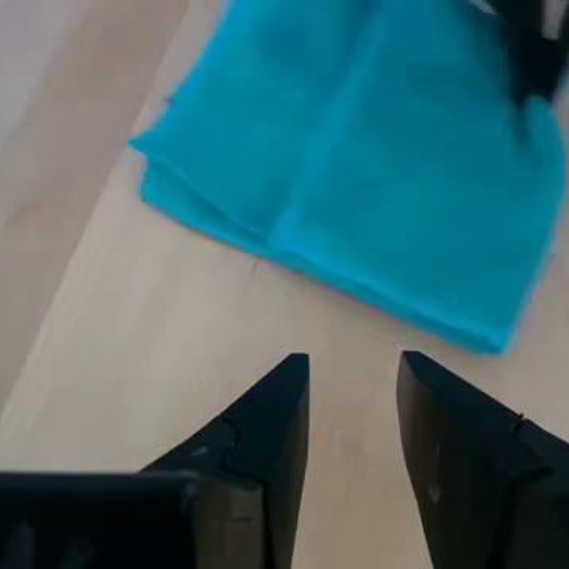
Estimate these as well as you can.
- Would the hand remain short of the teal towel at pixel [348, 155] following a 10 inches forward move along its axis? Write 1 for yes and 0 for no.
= 0
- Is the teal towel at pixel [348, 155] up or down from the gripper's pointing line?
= up
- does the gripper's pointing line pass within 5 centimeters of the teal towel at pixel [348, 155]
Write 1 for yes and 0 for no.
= 1
